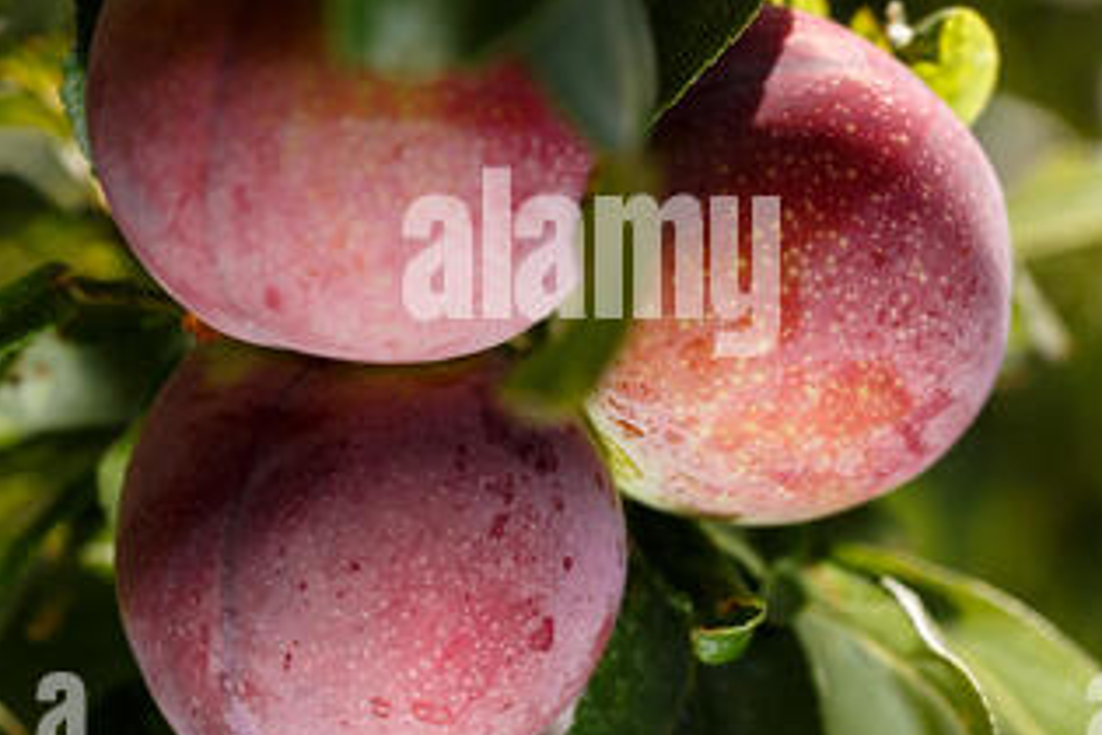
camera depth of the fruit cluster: 26 centimeters
